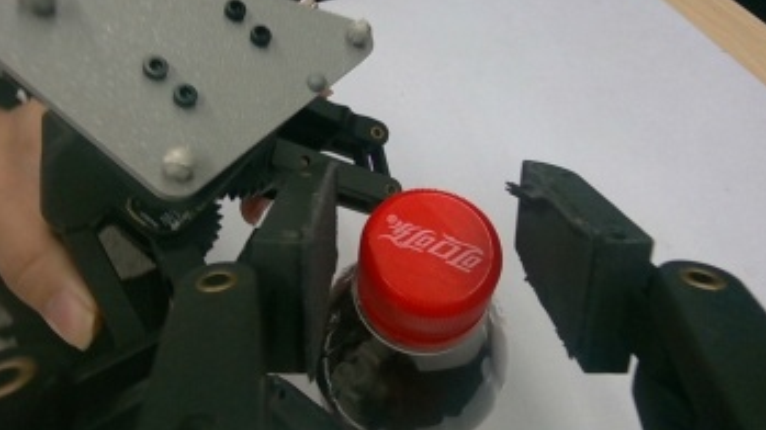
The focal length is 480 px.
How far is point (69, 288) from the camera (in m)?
0.124
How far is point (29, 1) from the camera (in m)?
0.082
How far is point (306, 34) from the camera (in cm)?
10.7
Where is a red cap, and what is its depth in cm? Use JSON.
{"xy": [429, 259], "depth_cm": 10.4}
